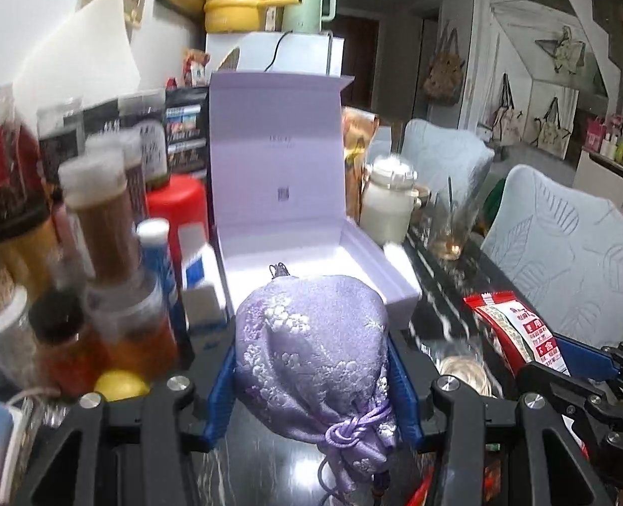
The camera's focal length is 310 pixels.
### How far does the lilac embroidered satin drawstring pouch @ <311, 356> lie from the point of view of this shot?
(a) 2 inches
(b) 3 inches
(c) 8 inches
b

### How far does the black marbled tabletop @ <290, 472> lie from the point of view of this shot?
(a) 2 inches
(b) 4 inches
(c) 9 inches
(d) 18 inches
c

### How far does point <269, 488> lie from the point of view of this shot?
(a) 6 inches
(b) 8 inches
b

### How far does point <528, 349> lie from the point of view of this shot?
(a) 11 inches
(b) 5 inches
b

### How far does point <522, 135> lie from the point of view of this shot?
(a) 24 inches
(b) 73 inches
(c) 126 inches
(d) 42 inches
b

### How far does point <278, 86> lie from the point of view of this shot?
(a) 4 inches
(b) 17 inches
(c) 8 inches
b

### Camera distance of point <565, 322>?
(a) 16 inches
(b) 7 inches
a

